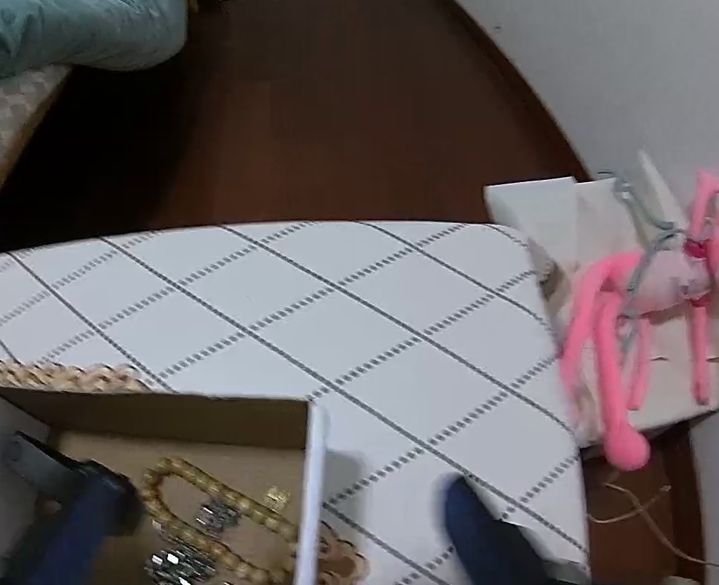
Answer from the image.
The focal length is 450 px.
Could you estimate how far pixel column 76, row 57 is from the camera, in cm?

62.4

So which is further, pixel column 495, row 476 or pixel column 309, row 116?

pixel column 309, row 116

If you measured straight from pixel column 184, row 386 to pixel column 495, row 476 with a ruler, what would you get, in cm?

18.6

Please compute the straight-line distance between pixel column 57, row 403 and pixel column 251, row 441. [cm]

10.3

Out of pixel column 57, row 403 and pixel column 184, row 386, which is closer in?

pixel column 57, row 403

